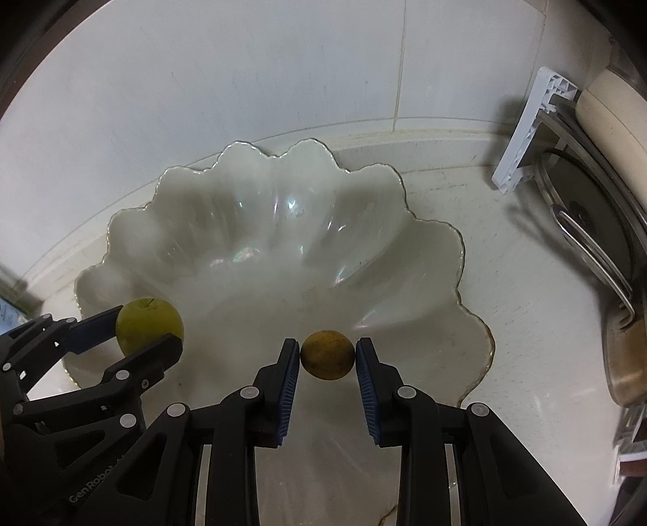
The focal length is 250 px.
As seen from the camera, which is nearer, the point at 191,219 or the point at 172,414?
the point at 172,414

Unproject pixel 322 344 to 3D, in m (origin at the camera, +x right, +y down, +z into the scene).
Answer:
(-0.002, 0.032, 0.117)

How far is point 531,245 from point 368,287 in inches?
8.04

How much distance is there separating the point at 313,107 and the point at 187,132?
10.9 cm

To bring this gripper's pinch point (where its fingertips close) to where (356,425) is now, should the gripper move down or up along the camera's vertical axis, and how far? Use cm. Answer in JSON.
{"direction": "down", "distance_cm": 6.0}

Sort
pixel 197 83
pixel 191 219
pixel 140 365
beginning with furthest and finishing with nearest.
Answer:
pixel 191 219
pixel 197 83
pixel 140 365

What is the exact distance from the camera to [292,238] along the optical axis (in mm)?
196

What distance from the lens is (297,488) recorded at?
5.01 inches

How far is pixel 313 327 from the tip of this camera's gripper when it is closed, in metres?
0.045

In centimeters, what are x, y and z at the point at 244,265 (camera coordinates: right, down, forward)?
(-6.8, -1.0, 19.8)

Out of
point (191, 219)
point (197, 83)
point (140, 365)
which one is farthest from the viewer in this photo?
point (191, 219)

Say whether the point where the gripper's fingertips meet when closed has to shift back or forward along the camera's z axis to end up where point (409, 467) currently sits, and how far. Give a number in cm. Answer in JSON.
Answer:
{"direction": "back", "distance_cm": 8.3}

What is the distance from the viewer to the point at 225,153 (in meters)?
0.173

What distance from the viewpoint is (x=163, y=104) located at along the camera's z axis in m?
0.125

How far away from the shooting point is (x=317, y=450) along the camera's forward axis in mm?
139

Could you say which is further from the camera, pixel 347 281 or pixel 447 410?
pixel 347 281

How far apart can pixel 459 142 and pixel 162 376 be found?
0.333m

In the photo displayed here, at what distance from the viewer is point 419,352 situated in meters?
0.130

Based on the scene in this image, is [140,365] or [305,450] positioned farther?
[305,450]

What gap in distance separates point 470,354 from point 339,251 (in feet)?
0.374

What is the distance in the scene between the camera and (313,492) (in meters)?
0.126

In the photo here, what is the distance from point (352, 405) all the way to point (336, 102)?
23.4 centimetres

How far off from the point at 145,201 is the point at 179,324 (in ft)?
0.494

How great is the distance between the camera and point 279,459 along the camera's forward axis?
13.6cm

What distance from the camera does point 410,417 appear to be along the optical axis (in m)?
0.066

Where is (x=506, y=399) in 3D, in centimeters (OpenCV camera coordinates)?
(14.3, 9.7, 14.3)

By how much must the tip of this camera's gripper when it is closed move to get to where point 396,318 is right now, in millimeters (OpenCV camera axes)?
(42, -11, 22)
